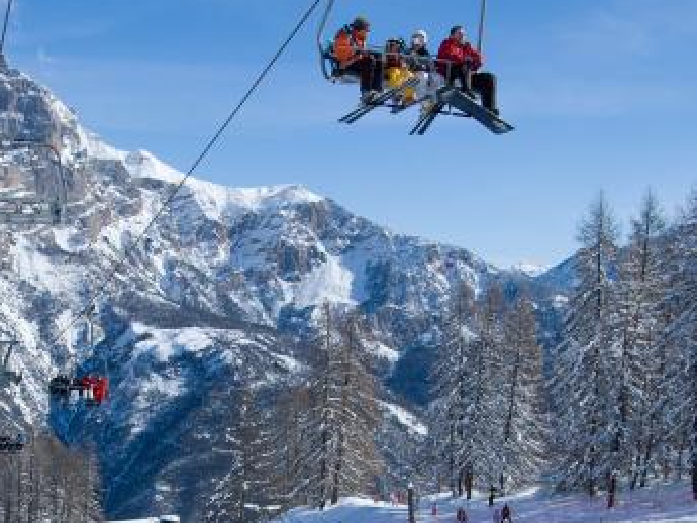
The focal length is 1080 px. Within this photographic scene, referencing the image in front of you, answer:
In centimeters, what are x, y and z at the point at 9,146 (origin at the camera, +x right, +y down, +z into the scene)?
(-681, -232, 2120)

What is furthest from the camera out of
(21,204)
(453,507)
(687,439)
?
(453,507)

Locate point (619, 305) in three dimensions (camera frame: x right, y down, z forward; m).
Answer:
(11.31, 1.86, 46.77)

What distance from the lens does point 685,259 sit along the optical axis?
43.8m

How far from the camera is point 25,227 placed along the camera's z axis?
22.8m

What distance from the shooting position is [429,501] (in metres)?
55.5

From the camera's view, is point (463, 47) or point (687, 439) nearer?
point (463, 47)

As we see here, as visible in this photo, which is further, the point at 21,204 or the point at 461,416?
the point at 461,416

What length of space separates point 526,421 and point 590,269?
11397mm

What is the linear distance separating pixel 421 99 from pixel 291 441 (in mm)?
46008

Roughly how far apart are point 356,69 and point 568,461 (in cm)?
3976

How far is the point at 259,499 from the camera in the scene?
5100 centimetres

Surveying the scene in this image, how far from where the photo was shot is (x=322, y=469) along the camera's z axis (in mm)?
53217

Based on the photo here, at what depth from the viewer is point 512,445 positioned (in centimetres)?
5534

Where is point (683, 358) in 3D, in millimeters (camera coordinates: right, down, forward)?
(13074, 3794, 43916)

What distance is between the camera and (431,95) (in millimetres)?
11815

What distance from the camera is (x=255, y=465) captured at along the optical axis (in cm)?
5062

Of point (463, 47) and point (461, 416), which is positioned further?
point (461, 416)

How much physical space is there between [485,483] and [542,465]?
5430mm

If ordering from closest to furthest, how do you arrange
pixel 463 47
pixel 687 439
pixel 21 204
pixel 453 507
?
pixel 463 47, pixel 21 204, pixel 687 439, pixel 453 507

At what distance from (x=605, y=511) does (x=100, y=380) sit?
24.4m

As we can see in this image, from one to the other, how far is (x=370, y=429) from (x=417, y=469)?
32.4ft

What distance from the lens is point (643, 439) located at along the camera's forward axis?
4690 centimetres
